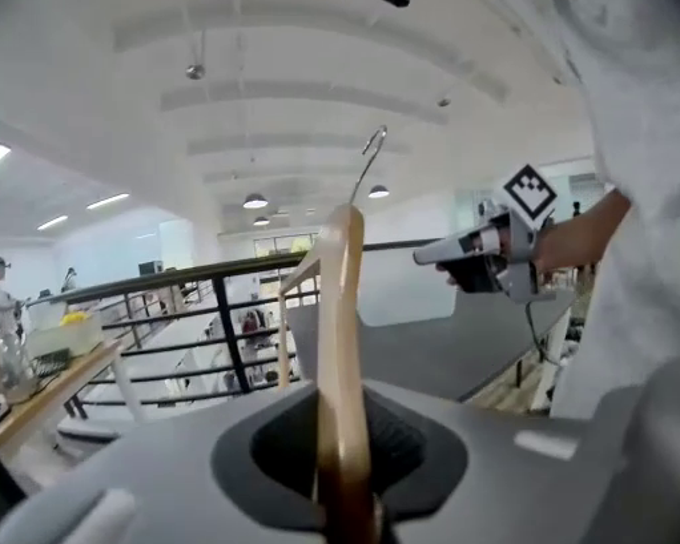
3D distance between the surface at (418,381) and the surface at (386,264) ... 36.1 centimeters.
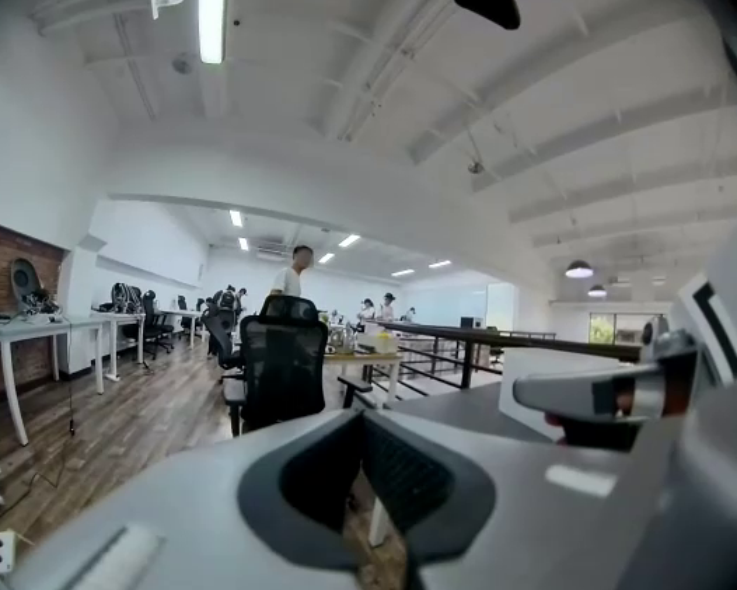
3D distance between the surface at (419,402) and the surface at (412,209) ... 307.8 centimeters.
